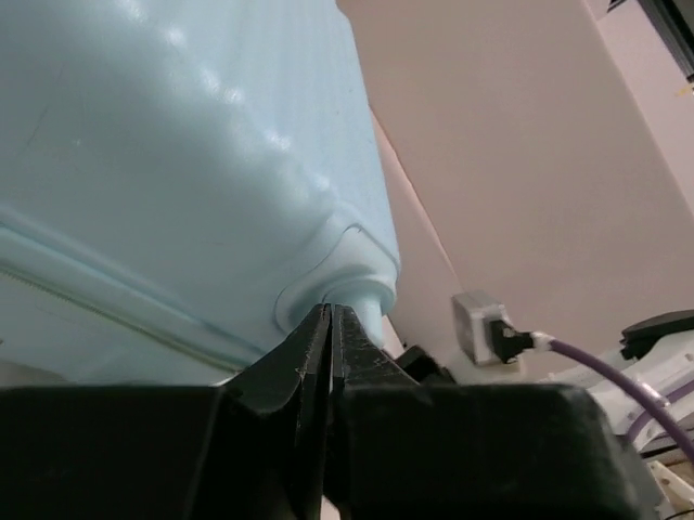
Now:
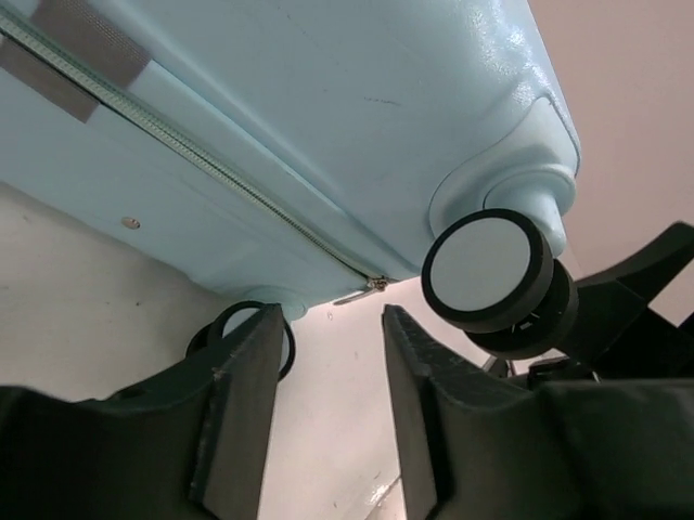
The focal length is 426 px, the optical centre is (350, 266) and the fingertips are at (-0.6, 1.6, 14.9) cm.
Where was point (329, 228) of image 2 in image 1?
[188, 335]
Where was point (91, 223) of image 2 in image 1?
out of view
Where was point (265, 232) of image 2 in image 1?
[128, 341]
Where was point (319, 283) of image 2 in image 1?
[192, 376]
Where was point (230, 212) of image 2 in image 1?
[91, 329]
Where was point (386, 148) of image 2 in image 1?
[224, 275]
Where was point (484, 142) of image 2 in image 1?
[308, 263]
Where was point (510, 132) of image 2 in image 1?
[328, 255]
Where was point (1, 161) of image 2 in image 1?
out of view
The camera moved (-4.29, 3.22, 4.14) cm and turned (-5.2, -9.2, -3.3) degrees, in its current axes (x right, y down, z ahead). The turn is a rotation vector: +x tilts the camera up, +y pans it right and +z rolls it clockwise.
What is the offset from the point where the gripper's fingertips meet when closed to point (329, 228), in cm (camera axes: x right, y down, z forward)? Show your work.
Match in image 1: (188, 335)
Lens distortion: small
Without the rotation = (188, 335) rotated by (5.2, 9.2, 3.3) degrees = (261, 287)
Parallax in x = 261 - 329 = -68 px
Pixels from centre = 261 - 350 = -89 px
Depth = (focal length × move right - pixels from centre × move ahead) / parallax = (426 × (-4.29) - (-89) × 4.14) / (-68) = (-1827.54 - (-368.46)) / (-68) = -1459.08 / (-68) = 21.5 cm
Right of the camera = (x - centre x) × depth / focal length = (329 - 350) × 21.5 / 426 = -1.1 cm
Down from the camera = (y - centre y) × depth / focal length = (228 - 266) × 21.5 / 426 = -1.9 cm
From the fingertips = (right, down, depth) - fingertips = (-1.1, -1.9, 21.5) - (-0.6, 1.6, 14.9) = (-0.5, -3.5, 6.6) cm
Is that point where the fingertips would close? no
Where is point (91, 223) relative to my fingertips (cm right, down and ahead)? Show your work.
Match in image 1: out of view, so can't triangulate
Estimated depth ≈ 22.4 cm
Right of the camera ≈ -13.8 cm
Down from the camera ≈ -2.3 cm
From the fingertips = (right, down, depth) - fingertips = (-13.8, -2.3, 22.4) - (-0.6, 1.6, 14.9) = (-13.2, -3.9, 7.5) cm
Is that point where the fingertips would close? no
